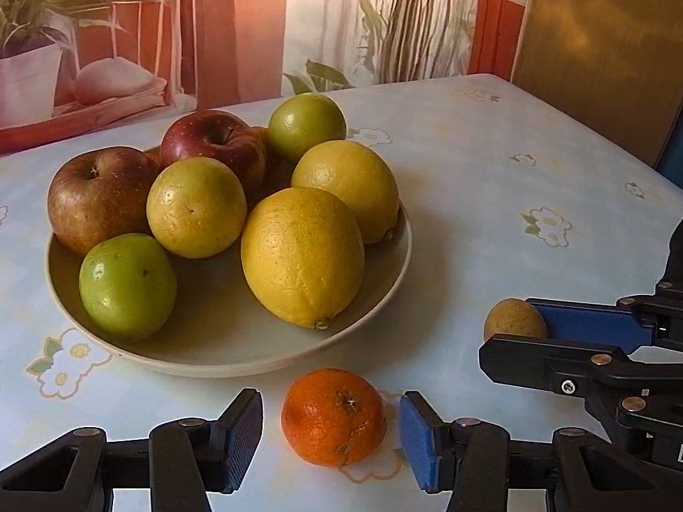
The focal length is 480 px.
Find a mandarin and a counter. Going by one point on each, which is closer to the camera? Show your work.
Mandarin: pixel (333, 415), depth ≈ 16.5 cm
Counter: pixel (561, 161), depth ≈ 38.7 cm
Compare the depths: 16.5 < 38.7
Closer: mandarin
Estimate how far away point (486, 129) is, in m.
0.418
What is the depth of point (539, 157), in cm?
38.9
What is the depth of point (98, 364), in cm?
20.5
